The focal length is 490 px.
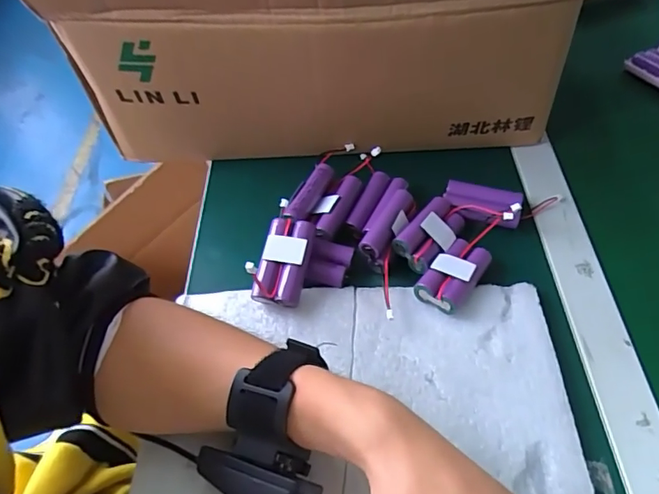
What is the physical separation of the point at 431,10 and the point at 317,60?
0.091 m

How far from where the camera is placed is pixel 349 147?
0.467m

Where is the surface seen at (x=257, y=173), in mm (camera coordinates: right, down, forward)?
(-70, -71, 482)

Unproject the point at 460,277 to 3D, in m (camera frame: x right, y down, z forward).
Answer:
(0.098, 0.023, 0.367)

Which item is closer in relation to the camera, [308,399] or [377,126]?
[308,399]

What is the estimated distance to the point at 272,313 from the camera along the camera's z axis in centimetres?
37.6

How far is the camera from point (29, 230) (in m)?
0.280

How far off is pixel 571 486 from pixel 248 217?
317 mm

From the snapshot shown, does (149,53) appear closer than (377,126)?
Yes

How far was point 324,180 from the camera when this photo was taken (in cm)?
43.0

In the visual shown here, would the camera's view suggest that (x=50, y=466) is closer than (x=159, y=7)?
No

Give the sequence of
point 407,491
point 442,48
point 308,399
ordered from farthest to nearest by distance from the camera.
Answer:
point 442,48
point 308,399
point 407,491

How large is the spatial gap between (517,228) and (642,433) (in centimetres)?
18.0

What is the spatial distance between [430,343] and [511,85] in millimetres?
232

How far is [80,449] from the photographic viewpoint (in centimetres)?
45.0

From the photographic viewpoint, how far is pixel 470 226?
0.416m

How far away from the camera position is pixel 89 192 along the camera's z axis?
149.9 centimetres

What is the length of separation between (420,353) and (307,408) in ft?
0.400

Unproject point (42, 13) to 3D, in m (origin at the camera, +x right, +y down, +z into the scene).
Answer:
(-0.198, -0.162, 0.353)

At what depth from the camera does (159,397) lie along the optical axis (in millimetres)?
289

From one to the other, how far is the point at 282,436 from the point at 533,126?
36.2cm

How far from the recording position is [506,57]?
389mm

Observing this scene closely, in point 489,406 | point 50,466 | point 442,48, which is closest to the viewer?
point 489,406
